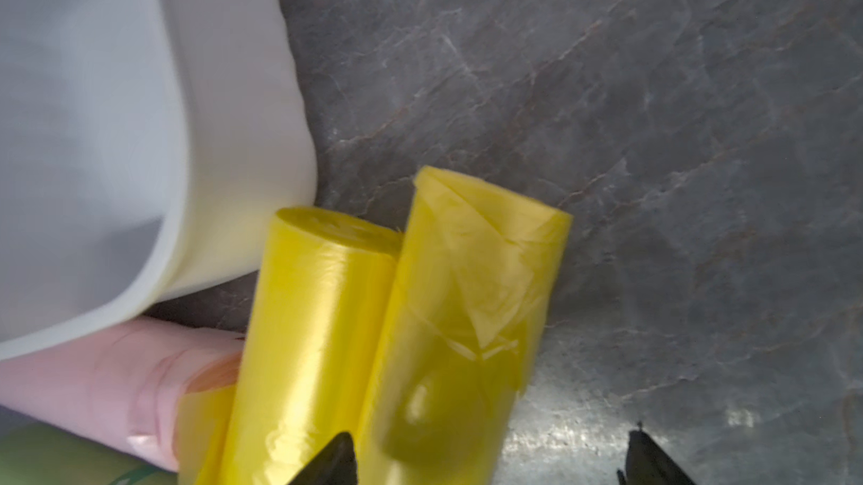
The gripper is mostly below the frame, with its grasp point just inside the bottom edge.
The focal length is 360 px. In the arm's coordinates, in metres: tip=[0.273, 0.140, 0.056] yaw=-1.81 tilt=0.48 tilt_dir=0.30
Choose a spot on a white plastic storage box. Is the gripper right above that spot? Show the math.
White plastic storage box: at (143, 138)
Where the gripper would land: (518, 387)
Error right in the picture ≈ -0.186 m
Error up in the picture ≈ 0.098 m
Picture right, in the arm's axes = (cos(yaw), sin(yaw)) = (cos(-1.81), sin(-1.81)) = (-0.237, -0.972)
Picture up, in the arm's axes = (-sin(yaw), cos(yaw)) = (0.972, -0.237)
Move = error right × picture right + error up × picture up = -0.186 × (-0.237, -0.972) + 0.098 × (0.972, -0.237) = (0.139, 0.158) m
Target = tip + move = (0.273, 0.140) + (0.139, 0.158) = (0.412, 0.298) m
Distance to move = √(0.139² + 0.158²) = 0.210 m
Lined up (within 0.02 m)? 0.210 ≥ 0.02, so no
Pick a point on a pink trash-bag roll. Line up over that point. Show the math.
Pink trash-bag roll: at (104, 386)
Where the gripper would land: (518, 387)
Error right in the picture ≈ -0.146 m
Error up in the picture ≈ 0.001 m
Picture right, in the arm's axes = (cos(yaw), sin(yaw)) = (cos(-1.81), sin(-1.81)) = (-0.237, -0.972)
Picture up, in the arm's axes = (-sin(yaw), cos(yaw)) = (0.972, -0.237)
Move = error right × picture right + error up × picture up = -0.146 × (-0.237, -0.972) + 0.001 × (0.972, -0.237) = (0.036, 0.142) m
Target = tip + move = (0.273, 0.140) + (0.036, 0.142) = (0.309, 0.282) m
Distance to move = √(0.036² + 0.142²) = 0.146 m
Lined up to begin with (within 0.02 m)? 0.146 ≥ 0.02, so no
